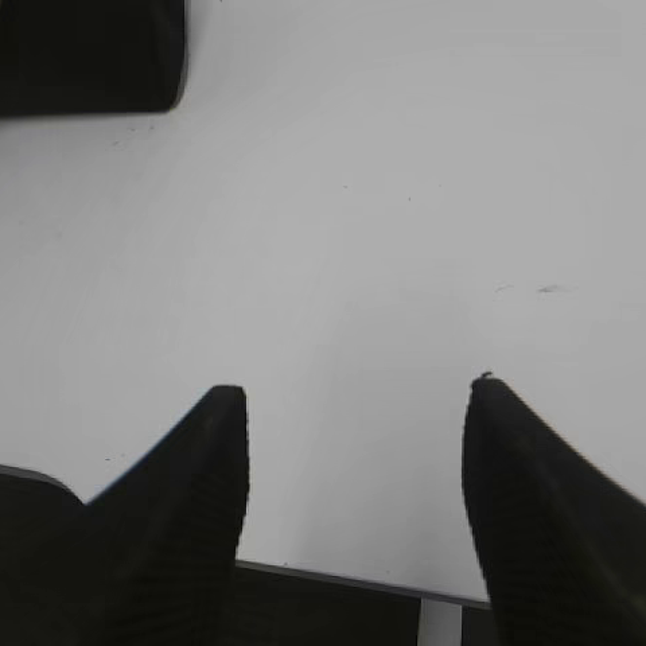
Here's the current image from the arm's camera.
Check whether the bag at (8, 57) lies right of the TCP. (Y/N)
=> N.
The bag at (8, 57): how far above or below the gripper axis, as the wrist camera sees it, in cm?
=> The vertical component of the bag at (8, 57)'s offset from the gripper axis, in the wrist image, is 4.0 centimetres up.
